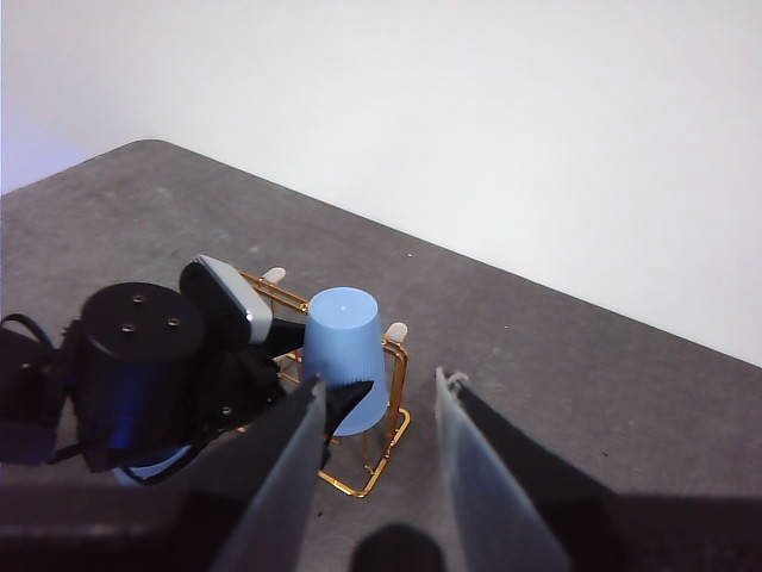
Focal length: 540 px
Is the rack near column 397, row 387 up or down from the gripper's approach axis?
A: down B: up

A

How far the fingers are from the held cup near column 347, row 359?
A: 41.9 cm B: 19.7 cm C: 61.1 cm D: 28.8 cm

B

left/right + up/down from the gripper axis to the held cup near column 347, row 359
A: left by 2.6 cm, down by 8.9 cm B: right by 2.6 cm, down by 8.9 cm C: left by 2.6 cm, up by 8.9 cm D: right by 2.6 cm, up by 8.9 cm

A

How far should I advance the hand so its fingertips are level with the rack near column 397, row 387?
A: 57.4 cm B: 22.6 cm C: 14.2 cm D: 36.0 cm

D

